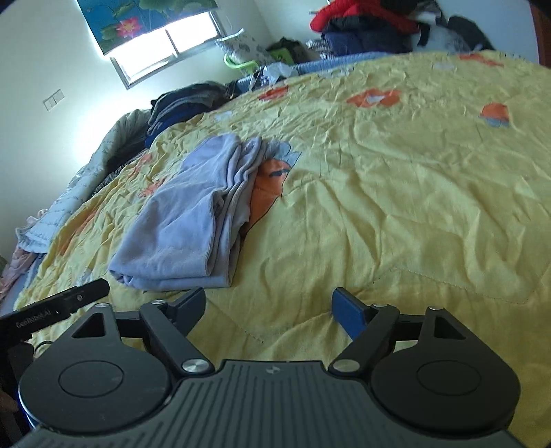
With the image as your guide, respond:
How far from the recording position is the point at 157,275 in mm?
204

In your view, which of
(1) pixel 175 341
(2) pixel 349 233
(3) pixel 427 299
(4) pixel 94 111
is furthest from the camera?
(4) pixel 94 111

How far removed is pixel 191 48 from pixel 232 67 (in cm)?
49.1

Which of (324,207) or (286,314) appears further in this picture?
(324,207)

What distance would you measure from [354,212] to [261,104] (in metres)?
0.454

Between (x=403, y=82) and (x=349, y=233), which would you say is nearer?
(x=349, y=233)

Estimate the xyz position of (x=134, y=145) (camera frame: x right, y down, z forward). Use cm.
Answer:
(-53.8, -33.9, 85.7)

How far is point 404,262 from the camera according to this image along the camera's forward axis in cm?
14.7

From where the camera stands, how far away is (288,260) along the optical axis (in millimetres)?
190

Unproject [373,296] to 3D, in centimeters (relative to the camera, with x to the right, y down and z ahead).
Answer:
(6.0, 3.8, 14.1)

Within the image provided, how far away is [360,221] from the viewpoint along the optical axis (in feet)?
0.614

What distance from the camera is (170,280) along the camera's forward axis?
0.681 feet

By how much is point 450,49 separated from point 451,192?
1606mm

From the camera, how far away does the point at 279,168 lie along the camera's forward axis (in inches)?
11.40

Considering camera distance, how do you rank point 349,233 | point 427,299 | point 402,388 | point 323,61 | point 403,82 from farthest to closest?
point 323,61, point 403,82, point 349,233, point 427,299, point 402,388

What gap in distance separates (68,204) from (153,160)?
0.519 meters

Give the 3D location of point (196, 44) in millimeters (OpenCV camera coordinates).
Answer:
(-705, -1729, 1827)

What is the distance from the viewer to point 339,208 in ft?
0.677

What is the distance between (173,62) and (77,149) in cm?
109.1

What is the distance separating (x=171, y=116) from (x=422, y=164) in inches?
29.94

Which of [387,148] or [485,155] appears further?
[387,148]

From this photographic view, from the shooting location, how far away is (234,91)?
108.8cm

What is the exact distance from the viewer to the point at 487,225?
0.426 ft
